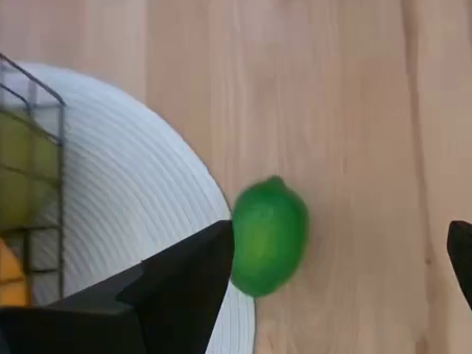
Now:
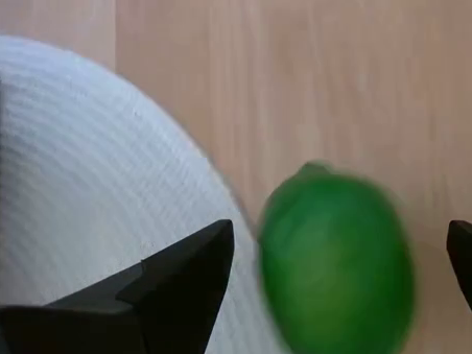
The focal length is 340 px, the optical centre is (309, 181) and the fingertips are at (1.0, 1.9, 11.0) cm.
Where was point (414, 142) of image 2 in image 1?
[333, 170]
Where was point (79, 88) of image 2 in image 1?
[119, 112]
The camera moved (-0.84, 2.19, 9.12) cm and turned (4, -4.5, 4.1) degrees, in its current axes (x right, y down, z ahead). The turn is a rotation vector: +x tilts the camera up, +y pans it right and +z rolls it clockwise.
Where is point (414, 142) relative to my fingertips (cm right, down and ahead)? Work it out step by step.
Match in image 1: (333, 170)
Lens distortion: small
With the camera's turn undone = (333, 170) rotated by (-4, 4.5, -4.1) degrees = (360, 191)
Parallax in x = 360 - 414 = -54 px
Pixels from centre = 360 - 309 = 51 px
Depth = (focal length × move right - pixels from centre × move ahead) / parallax = (340 × (-0.84) - 51 × 9.12) / (-54) = (-285.6 - 465.12) / (-54) = -750.72 / (-54) = 13.9 cm
Right of the camera = (x - centre x) × depth / focal length = (414 - 309) × 13.9 / 340 = 4.3 cm
Down from the camera = (y - centre y) × depth / focal length = (142 - 181) × 13.9 / 340 = -1.6 cm
From the fingertips = (right, down, depth) - fingertips = (4.3, -1.6, 13.9) - (1.0, 1.9, 11.0) = (3.3, -3.5, 2.9) cm
Between the fingers? no
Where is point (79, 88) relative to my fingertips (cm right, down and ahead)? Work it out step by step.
Match in image 1: (119, 112)
Lens distortion: small
With the camera's turn undone = (119, 112) rotated by (-4, 4.5, -4.1) degrees = (151, 151)
Parallax in x = 151 - 79 = 72 px
Pixels from centre = 151 - 309 = -158 px
Depth = (focal length × move right - pixels from centre × move ahead) / parallax = (340 × (-0.84) - (-158) × 9.12) / 72 = (-285.6 - (-1440.96)) / 72 = 1155.36 / 72 = 16.0 cm
Right of the camera ≈ -11.0 cm
Down from the camera ≈ -4.5 cm
From the fingertips = (right, down, depth) - fingertips = (-11.0, -4.5, 16.0) - (1.0, 1.9, 11.0) = (-12.0, -6.4, 5.0) cm
Between the fingers? no
